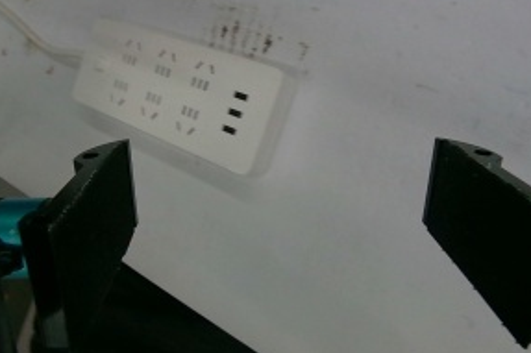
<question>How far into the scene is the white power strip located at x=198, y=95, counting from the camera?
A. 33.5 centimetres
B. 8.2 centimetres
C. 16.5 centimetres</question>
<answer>A</answer>
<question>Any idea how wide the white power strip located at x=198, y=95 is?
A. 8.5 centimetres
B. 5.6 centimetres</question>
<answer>A</answer>
